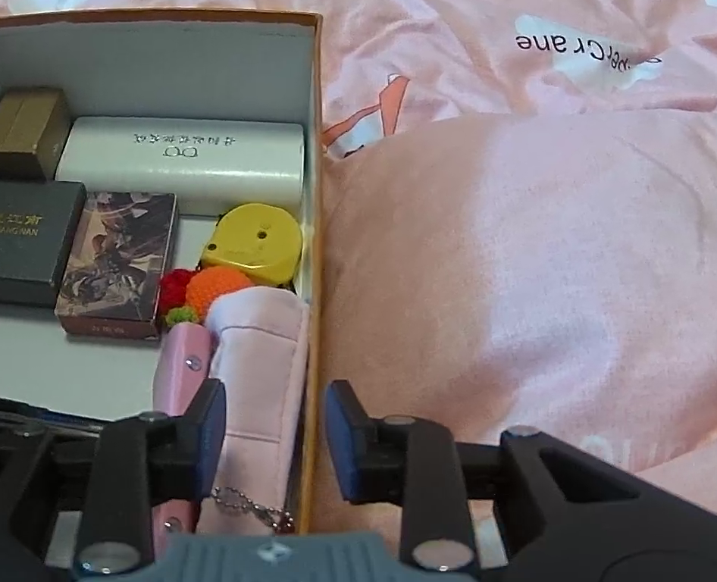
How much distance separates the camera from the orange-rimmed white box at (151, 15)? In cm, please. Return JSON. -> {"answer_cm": 28.5}
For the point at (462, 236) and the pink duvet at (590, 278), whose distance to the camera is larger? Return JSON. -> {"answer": "point at (462, 236)"}
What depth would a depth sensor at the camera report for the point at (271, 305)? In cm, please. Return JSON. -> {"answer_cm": 22.1}
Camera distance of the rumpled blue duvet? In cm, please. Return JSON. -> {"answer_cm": null}
